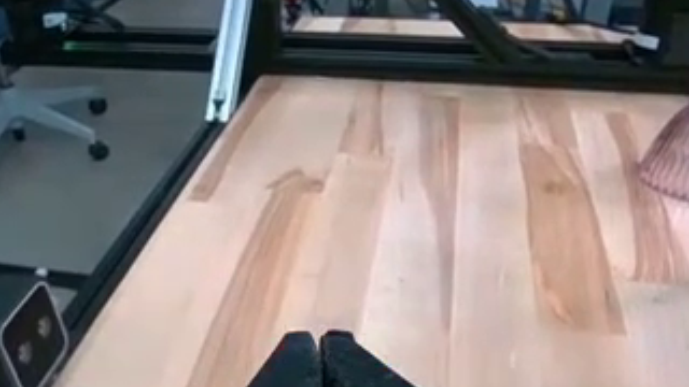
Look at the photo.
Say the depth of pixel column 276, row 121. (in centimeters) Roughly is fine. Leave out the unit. 58
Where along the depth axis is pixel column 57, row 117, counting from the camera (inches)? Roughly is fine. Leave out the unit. 90
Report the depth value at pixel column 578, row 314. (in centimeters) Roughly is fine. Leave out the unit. 38
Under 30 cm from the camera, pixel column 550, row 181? no
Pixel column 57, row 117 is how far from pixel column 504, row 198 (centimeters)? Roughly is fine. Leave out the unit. 212
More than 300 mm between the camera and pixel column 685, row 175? yes
